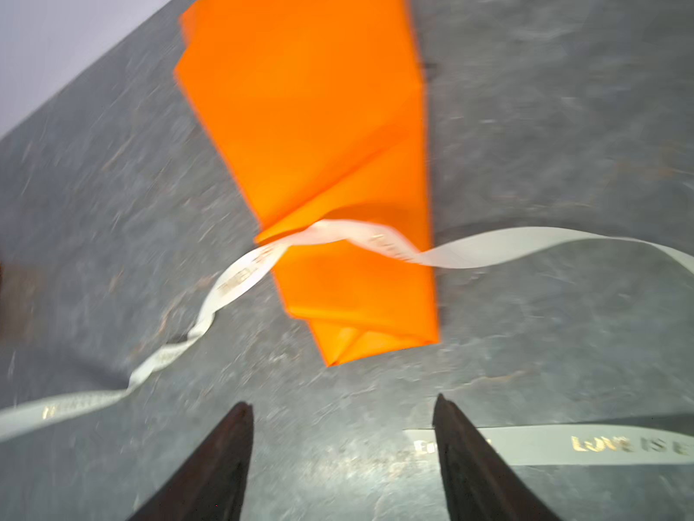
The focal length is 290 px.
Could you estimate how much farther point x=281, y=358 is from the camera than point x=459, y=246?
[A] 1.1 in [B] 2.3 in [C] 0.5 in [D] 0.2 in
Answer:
B
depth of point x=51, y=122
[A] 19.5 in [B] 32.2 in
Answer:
A
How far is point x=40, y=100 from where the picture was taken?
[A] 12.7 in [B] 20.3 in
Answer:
B
